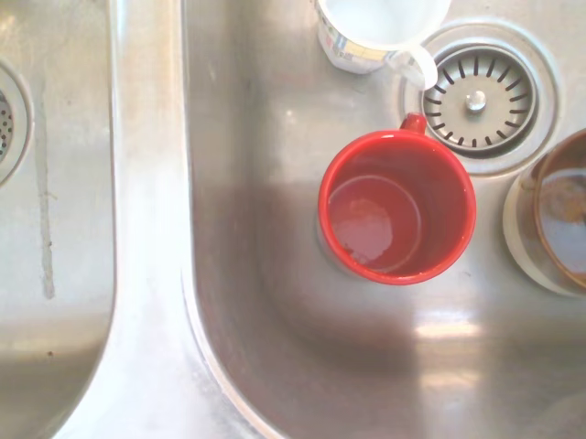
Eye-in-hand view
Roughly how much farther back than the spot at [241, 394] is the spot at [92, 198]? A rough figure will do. 204 mm.
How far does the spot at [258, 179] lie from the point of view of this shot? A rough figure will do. 402 mm.
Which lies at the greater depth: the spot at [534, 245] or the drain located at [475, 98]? The drain located at [475, 98].
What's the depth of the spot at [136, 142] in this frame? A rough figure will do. 201 mm.
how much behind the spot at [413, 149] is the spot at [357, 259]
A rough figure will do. 66 mm.
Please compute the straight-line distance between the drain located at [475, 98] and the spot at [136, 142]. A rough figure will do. 286 mm.
